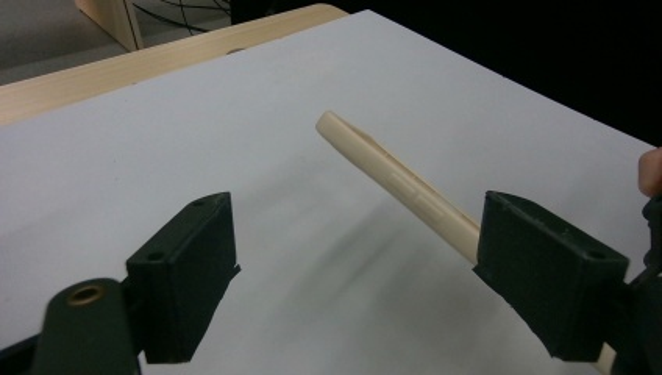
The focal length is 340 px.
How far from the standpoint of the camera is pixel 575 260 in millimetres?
66

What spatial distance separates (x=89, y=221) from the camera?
0.235 metres

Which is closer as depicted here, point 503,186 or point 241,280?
point 241,280

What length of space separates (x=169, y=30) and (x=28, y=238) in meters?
1.776

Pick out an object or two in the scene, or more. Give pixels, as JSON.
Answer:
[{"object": "lid", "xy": [391, 177]}]

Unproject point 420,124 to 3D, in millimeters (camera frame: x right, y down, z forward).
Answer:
(101, -69, 371)

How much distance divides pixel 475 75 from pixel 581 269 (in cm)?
45.8

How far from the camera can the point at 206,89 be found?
0.357 metres

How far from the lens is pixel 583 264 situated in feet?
0.213

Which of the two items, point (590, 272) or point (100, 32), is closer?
point (590, 272)

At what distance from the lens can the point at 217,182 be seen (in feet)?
0.902

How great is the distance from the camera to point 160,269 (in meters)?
0.064

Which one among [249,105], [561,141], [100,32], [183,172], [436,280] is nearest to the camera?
[436,280]

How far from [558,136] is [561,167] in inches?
2.31

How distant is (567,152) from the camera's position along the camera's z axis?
37.6cm

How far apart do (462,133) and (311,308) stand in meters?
0.259

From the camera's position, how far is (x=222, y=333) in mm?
200

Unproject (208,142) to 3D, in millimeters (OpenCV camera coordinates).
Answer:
(-109, -39, 304)
